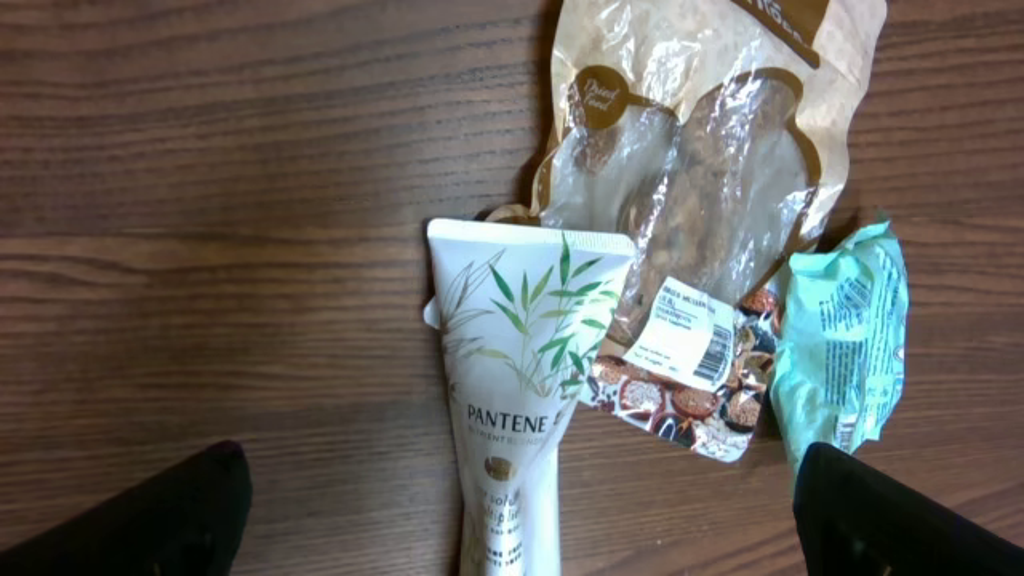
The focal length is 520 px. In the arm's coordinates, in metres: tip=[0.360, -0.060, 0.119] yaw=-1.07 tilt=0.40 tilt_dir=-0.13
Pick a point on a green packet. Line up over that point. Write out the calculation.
Green packet: at (837, 389)
Where the gripper would land: (444, 336)
Offset right in the picture ≈ 0.181 m
Offset up in the picture ≈ -0.033 m
Picture right, in the arm's axes = (cos(yaw), sin(yaw)) = (cos(-1.07), sin(-1.07)) = (0.480, -0.877)
Picture up, in the arm's axes = (-sin(yaw), cos(yaw)) = (0.877, 0.480)
Move = offset right × picture right + offset up × picture up = 0.181 × (0.480, -0.877) + (-0.033) × (0.877, 0.480) = (0.058, -0.175) m
Target = tip + move = (0.360, -0.060) + (0.058, -0.175) = (0.418, -0.235) m
Length of the move = √(0.058² + (-0.175)²) = 0.184 m
Lined up before moving (within 0.02 m)? 0.184 ≥ 0.02, so no
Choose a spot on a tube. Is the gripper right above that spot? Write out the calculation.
Tube: at (528, 280)
Where the gripper would land: (444, 336)
Offset right in the picture ≈ 0.031 m
Offset up in the picture ≈ 0.022 m
Picture right, in the arm's axes = (cos(yaw), sin(yaw)) = (cos(-1.07), sin(-1.07)) = (0.480, -0.877)
Picture up, in the arm's axes = (-sin(yaw), cos(yaw)) = (0.877, 0.480)
Move = offset right × picture right + offset up × picture up = 0.031 × (0.480, -0.877) + 0.022 × (0.877, 0.480) = (0.034, -0.017) m
Target = tip + move = (0.360, -0.060) + (0.034, -0.017) = (0.394, -0.077) m
Length of the move = √(0.034² + (-0.017)²) = 0.038 m
Lined up (within 0.02 m)? 0.038 ≥ 0.02, so no
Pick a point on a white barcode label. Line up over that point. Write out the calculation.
White barcode label: at (680, 349)
Where the gripper would land: (444, 336)
Offset right in the picture ≈ 0.098 m
Offset up in the picture ≈ -0.009 m
Picture right, in the arm's axes = (cos(yaw), sin(yaw)) = (cos(-1.07), sin(-1.07)) = (0.480, -0.877)
Picture up, in the arm's axes = (-sin(yaw), cos(yaw)) = (0.877, 0.480)
Move = offset right × picture right + offset up × picture up = 0.098 × (0.480, -0.877) + (-0.009) × (0.877, 0.480) = (0.039, -0.090) m
Target = tip + move = (0.360, -0.060) + (0.039, -0.090) = (0.399, -0.150) m
Length of the move = √(0.039² + (-0.090)²) = 0.098 m
Lined up before moving (within 0.02 m)? 0.098 ≥ 0.02, so no
